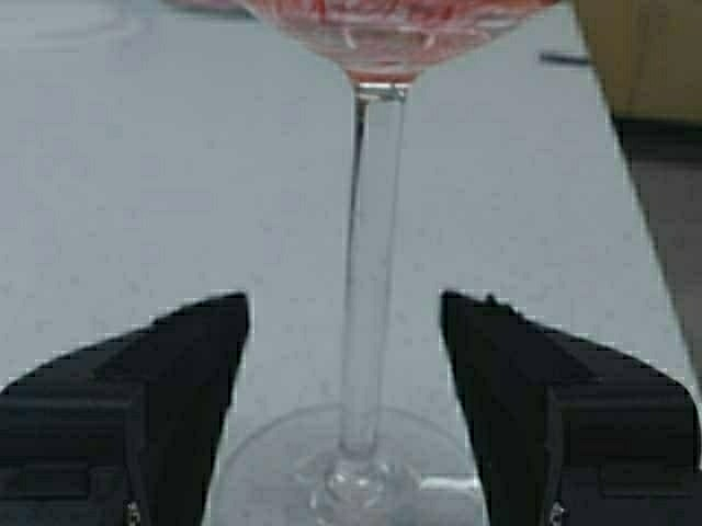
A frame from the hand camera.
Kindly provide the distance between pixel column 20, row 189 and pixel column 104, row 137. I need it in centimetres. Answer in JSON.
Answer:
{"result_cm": 7.1}
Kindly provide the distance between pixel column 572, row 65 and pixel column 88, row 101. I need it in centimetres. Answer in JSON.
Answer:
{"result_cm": 32.4}
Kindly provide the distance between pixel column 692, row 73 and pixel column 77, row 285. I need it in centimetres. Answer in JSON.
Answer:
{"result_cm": 278.8}
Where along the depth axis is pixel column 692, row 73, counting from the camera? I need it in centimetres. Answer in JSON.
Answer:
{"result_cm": 258.7}
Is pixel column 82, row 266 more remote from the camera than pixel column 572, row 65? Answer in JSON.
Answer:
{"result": false}
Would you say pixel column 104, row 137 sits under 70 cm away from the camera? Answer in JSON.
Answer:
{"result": true}
